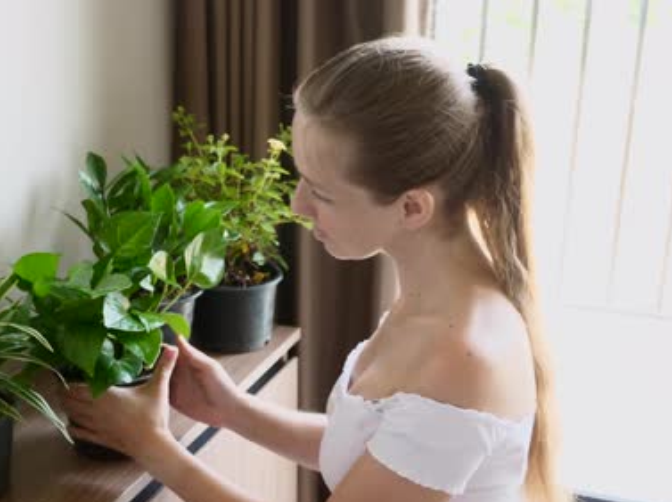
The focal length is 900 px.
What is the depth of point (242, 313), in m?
1.646
